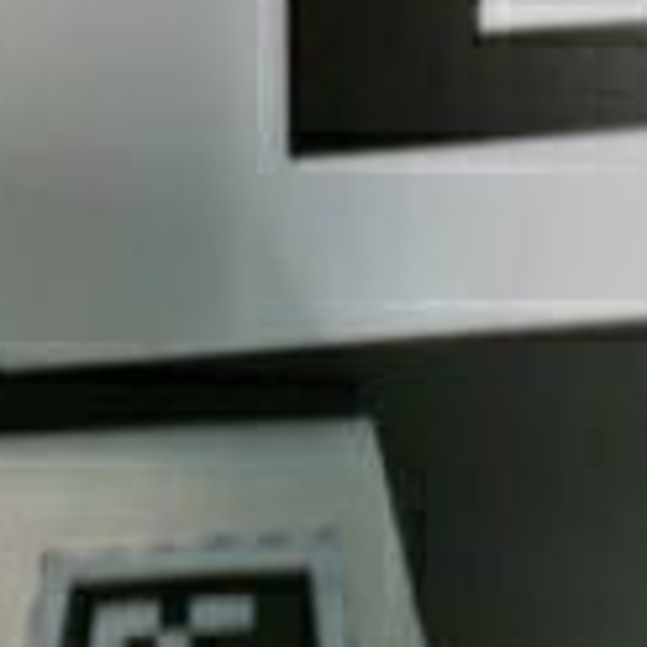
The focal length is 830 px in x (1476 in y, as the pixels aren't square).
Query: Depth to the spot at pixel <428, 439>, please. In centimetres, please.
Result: I'd say 8.6 cm.
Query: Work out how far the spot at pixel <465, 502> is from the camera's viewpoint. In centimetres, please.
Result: The camera is 8.8 cm from the spot at pixel <465, 502>.
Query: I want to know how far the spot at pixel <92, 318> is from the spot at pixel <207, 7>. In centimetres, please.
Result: My estimate is 2.0 cm.
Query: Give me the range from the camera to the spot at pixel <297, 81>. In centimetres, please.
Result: It's roughly 7.7 cm from the lens.
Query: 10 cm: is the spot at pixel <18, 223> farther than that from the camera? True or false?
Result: False
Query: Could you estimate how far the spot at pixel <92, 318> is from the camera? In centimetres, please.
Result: The depth is 7.9 cm.
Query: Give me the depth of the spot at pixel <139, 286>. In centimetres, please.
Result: Somewhere near 7.9 cm.
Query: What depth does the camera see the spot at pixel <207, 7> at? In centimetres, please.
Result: The depth is 7.5 cm.
